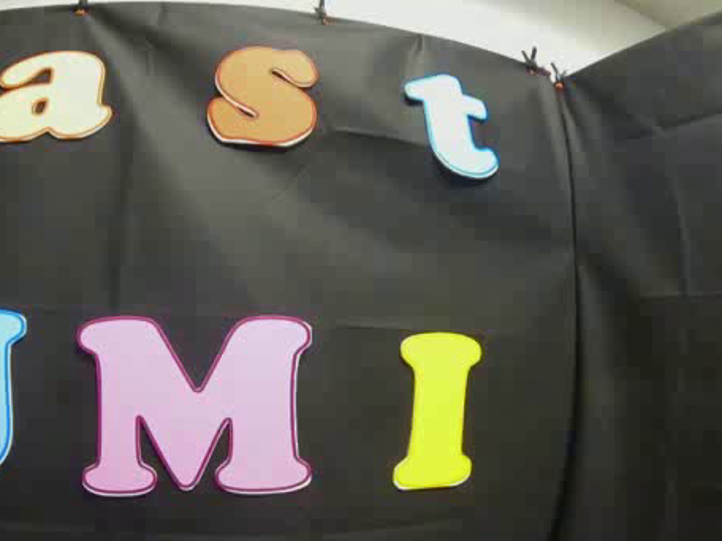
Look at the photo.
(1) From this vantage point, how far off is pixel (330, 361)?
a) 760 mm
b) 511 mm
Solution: a)
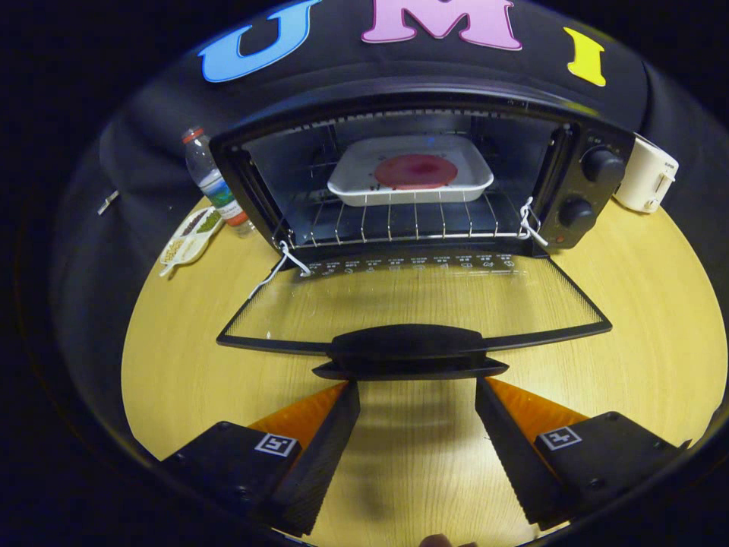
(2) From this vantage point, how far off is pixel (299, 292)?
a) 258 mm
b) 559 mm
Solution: a)
